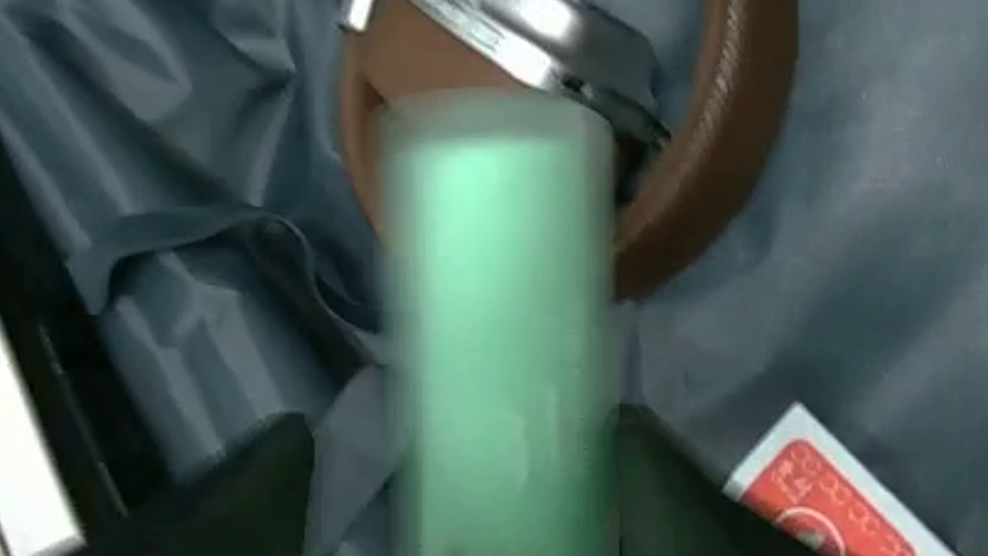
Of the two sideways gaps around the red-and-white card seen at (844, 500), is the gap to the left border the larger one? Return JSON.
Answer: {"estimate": "yes"}
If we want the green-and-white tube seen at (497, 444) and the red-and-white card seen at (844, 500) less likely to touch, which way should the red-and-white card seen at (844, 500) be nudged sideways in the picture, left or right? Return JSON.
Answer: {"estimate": "right"}
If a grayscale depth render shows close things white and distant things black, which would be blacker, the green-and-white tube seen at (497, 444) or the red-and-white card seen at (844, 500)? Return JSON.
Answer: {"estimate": "the red-and-white card"}
